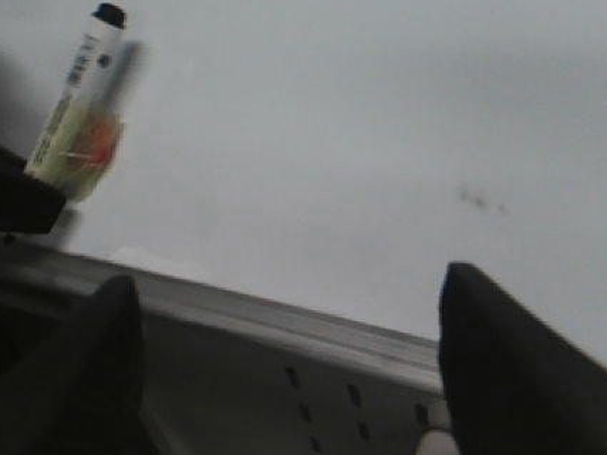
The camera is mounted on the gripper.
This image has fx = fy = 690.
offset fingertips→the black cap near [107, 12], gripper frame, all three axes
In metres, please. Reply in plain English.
Shift 0.086 m to the left, 0.007 m up and 0.238 m forward.

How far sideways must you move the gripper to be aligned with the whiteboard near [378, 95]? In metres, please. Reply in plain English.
0.039 m to the right, approximately.

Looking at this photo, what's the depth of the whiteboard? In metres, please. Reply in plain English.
Somewhere near 0.294 m.

